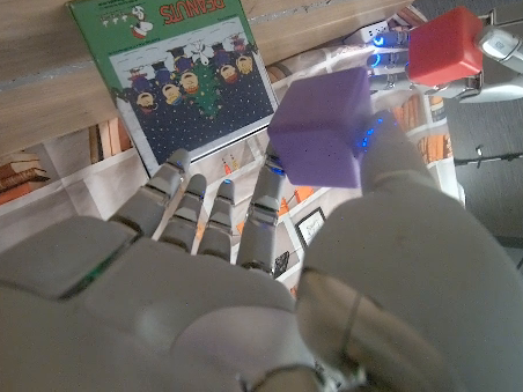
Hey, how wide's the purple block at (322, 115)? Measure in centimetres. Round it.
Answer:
4 centimetres
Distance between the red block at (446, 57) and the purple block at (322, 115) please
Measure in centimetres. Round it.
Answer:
17 centimetres
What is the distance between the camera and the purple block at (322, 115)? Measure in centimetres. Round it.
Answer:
11 centimetres
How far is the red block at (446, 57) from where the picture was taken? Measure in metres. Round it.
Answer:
0.21 metres
